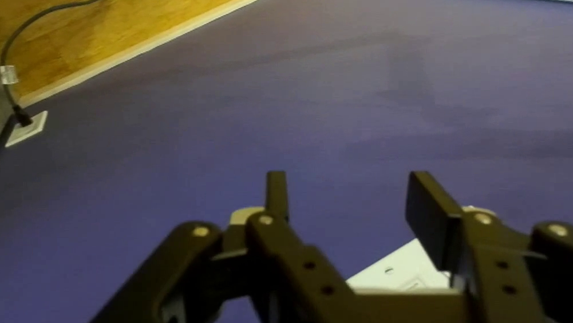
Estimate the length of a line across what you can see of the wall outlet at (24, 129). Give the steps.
True span ≈ 9.1 cm
Endpoints: (8, 138), (46, 119)
Span in pixels = √((46 - 8)² + (138 - 119)²) = 42 px
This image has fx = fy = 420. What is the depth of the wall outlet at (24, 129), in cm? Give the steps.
Distance = focal length × true span / span in pixels = 420 × 9.1 / 42 = 91.0 cm
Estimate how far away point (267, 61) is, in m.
0.764
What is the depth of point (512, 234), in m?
0.125
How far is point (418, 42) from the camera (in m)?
0.622
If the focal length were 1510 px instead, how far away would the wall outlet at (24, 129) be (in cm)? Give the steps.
Distance = focal length × true span / span in pixels = 1510 × 9.1 / 42 = 327.2 cm
